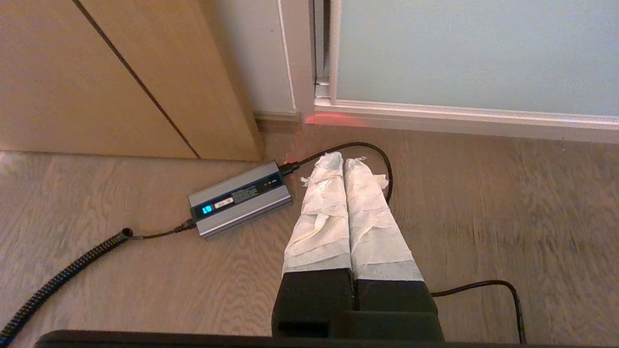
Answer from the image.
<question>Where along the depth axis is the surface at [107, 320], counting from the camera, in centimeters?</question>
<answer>69.2 cm</answer>
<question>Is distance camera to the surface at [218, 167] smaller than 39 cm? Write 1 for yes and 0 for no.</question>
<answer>0</answer>
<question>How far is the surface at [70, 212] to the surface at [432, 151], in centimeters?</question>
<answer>94.9 cm</answer>
